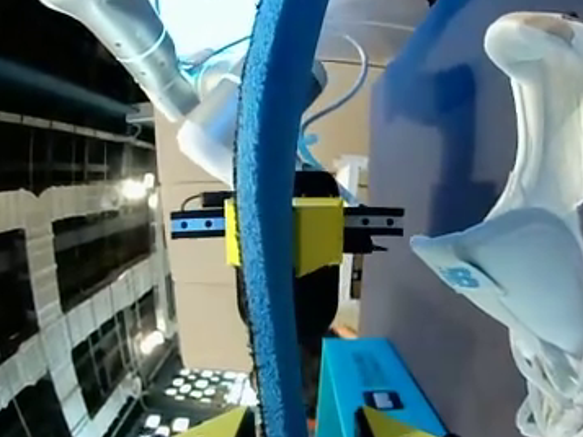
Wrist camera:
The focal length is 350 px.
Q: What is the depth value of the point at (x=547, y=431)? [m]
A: Approximately 0.11 m.
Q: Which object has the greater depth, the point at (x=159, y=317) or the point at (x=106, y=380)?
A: The point at (x=159, y=317).
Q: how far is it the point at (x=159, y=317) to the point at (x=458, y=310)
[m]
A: Approximately 7.36 m.
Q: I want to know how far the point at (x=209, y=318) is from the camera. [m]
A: Approximately 2.49 m.
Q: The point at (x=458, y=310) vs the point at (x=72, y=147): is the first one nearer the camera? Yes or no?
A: Yes.
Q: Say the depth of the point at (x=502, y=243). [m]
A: Approximately 0.09 m.
